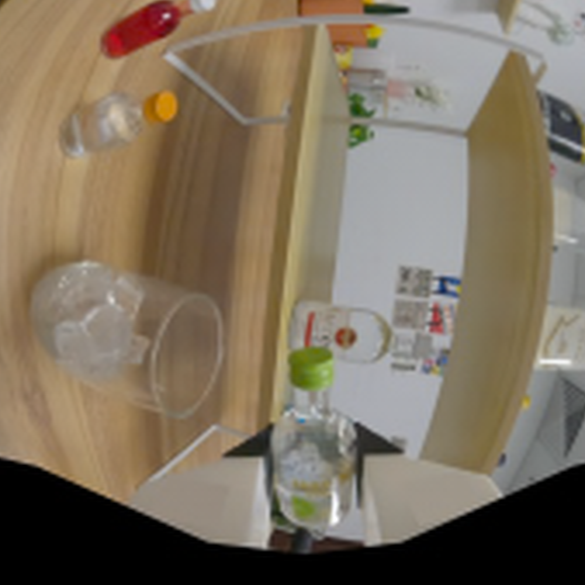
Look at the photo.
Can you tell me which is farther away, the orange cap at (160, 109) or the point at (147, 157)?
the point at (147, 157)

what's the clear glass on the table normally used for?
holding drinks

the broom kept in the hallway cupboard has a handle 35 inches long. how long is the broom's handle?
the broom's handle is 35 inches long.

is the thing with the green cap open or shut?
shut

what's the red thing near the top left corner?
a bottle of red liquid

